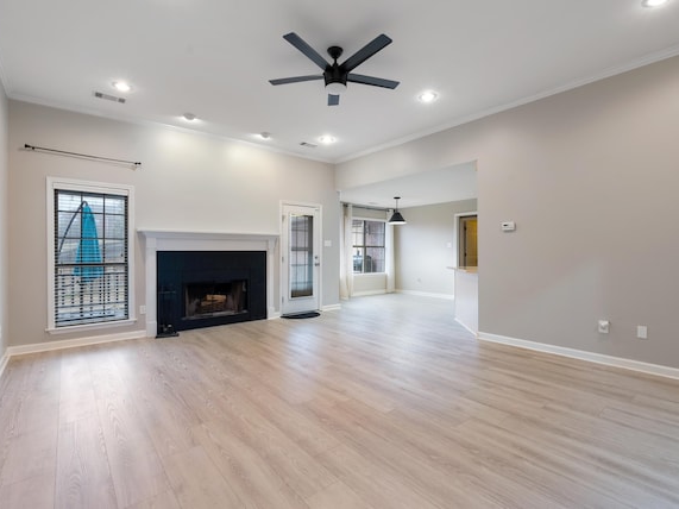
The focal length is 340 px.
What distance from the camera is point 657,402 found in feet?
8.60

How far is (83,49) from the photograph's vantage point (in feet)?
10.4

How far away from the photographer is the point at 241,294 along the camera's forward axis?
586 cm

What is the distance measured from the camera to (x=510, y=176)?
13.9 feet

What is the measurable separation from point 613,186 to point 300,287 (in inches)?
193

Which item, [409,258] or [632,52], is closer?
[632,52]

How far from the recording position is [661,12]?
259 centimetres

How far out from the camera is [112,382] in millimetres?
3164

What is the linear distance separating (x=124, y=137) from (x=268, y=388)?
399 cm

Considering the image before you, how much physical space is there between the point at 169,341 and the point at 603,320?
511 cm

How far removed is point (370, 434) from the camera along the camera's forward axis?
7.29 feet

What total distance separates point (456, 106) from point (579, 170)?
161 centimetres

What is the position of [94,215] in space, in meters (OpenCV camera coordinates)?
(-3.19, -0.50, 4.54)

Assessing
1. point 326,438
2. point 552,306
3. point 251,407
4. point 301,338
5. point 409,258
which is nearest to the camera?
point 326,438

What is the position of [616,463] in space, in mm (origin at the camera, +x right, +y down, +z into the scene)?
(1544, 1163, 1883)

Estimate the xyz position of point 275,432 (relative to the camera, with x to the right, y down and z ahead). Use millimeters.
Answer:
(-420, 1168, 2262)

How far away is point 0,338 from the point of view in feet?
11.7

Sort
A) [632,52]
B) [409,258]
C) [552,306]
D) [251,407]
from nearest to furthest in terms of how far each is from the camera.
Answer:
[251,407] < [632,52] < [552,306] < [409,258]

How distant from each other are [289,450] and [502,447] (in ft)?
4.19

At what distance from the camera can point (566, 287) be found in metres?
3.77

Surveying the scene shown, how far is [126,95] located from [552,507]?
5252 mm

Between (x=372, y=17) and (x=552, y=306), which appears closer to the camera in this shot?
(x=372, y=17)

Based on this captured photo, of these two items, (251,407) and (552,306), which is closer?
(251,407)
